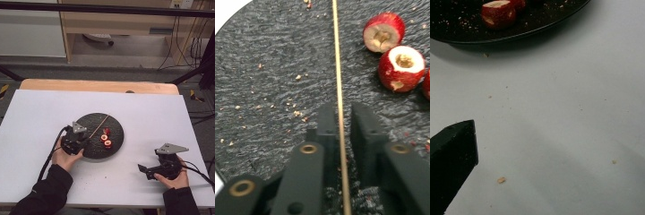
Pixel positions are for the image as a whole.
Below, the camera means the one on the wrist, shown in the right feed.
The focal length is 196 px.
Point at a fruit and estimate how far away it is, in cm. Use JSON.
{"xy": [498, 13], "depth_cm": 17.2}
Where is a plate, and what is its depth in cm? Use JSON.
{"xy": [453, 27], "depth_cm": 19.4}
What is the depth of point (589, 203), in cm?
10.5
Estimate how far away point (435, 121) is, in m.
0.149
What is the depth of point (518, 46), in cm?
18.8
